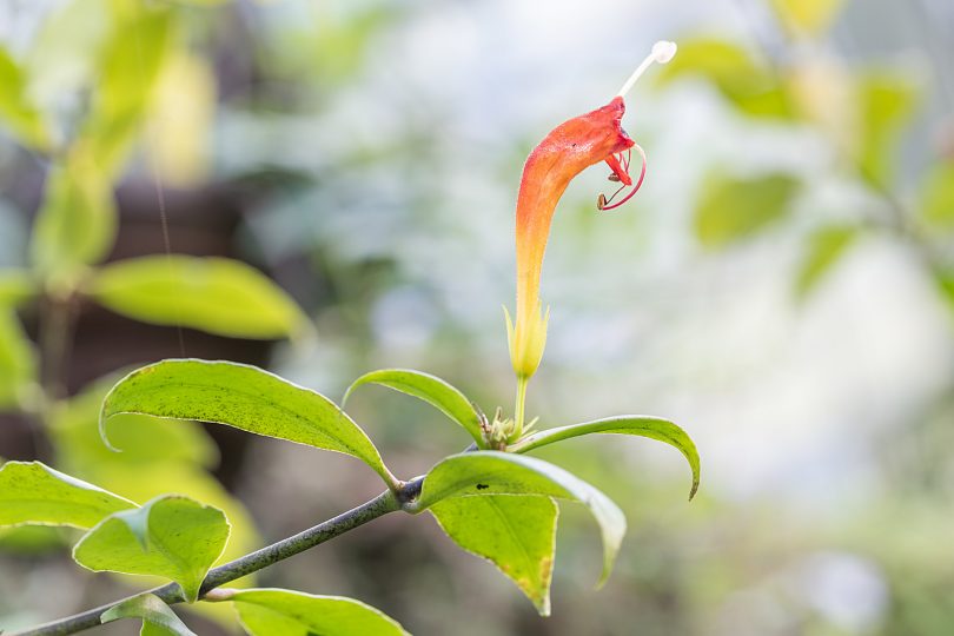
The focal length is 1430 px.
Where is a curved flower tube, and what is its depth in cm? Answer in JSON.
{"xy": [543, 201], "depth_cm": 25.8}
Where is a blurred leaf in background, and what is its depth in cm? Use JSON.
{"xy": [741, 206], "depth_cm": 53.4}
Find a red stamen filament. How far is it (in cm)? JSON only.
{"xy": [635, 187], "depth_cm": 27.9}
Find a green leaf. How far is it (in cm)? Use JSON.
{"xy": [242, 406], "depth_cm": 23.9}
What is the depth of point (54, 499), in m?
0.247
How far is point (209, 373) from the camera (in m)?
0.235
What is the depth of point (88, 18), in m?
0.397
